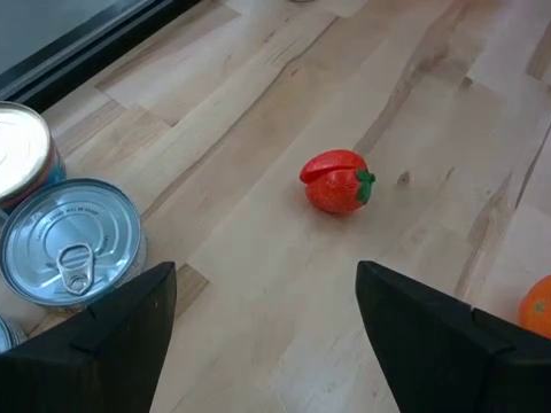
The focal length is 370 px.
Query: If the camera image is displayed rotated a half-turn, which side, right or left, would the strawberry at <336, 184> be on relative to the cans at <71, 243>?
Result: left
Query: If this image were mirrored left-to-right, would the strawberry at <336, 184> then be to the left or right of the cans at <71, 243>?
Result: left
